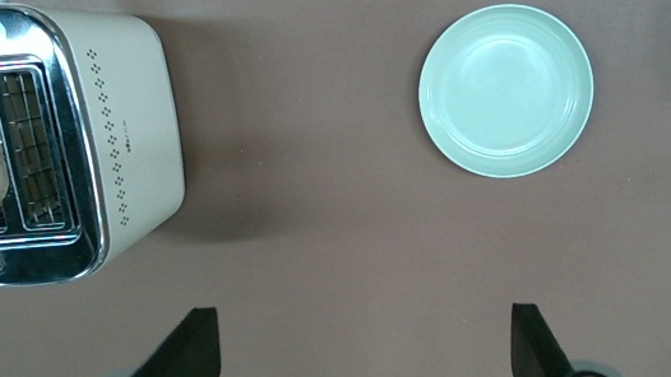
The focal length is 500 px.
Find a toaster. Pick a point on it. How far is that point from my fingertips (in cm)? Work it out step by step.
Where the fingertips would meet: at (368, 316), depth ≈ 16.4 cm
Toaster: at (82, 117), depth ≈ 41.8 cm
Ahead = object depth - fingertip depth = 41.8 - 16.4 = 25.4 cm
Right of the fingertips ≈ -26.0 cm
Down from the fingertips ≈ -7.3 cm
Distance = √(ahead² + right² + down²) = √(25.4² + (-26.0)² + (-7.3)²) = 37.1 cm
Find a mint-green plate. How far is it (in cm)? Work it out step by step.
Position in the image: (507, 79)
Edges: (420, 91), (592, 91)
Span in pixels = 592 - 420 = 172 px
Actual span ≈ 19.8 cm
Depth = focal length × actual span / span in pixels = 500 × 19.8 / 172 = 57.6 cm
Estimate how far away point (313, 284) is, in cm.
63.5
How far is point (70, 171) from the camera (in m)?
0.423
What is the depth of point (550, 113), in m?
0.581
